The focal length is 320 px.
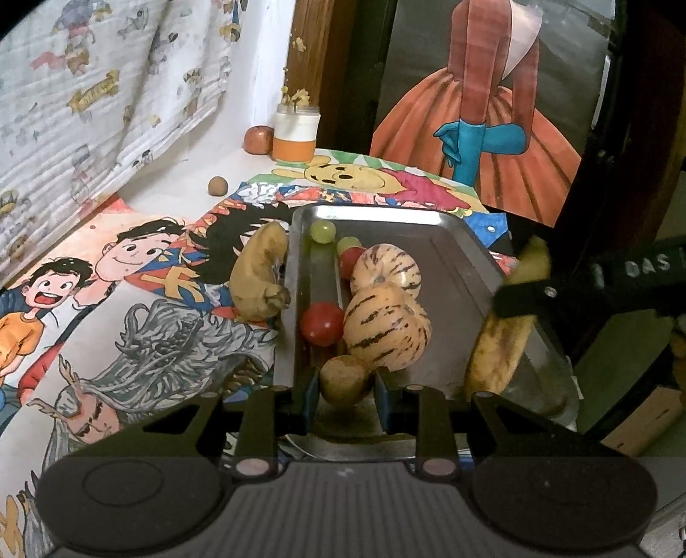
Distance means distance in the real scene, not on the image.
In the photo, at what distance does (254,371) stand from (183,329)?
61 millimetres

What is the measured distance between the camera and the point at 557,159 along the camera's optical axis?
672mm

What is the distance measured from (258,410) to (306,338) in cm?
10.9

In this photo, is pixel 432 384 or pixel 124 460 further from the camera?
pixel 432 384

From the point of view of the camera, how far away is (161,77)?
27.5cm

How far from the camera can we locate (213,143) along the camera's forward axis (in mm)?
476

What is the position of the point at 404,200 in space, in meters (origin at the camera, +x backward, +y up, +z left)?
(-0.401, 0.129, -0.077)

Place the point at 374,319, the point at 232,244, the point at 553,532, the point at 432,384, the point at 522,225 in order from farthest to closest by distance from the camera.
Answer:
the point at 522,225
the point at 232,244
the point at 432,384
the point at 374,319
the point at 553,532

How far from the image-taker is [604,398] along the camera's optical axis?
0.59 m

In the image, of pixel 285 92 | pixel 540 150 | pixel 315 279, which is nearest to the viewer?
pixel 315 279

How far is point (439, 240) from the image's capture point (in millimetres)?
342

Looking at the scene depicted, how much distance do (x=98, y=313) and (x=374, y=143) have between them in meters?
0.77

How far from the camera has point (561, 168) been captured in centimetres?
68.3

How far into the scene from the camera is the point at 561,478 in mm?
45

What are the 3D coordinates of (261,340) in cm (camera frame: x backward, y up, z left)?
(-19.8, -2.7, 5.4)

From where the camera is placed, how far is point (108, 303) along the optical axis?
0.19 m

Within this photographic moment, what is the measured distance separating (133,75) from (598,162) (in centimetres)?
104.8

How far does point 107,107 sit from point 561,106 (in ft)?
3.10

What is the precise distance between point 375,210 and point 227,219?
0.554 feet

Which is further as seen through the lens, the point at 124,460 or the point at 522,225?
the point at 522,225

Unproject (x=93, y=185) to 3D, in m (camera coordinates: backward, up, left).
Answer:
(-0.241, 0.120, 0.267)

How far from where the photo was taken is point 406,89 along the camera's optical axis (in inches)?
26.12

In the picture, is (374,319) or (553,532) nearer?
(553,532)
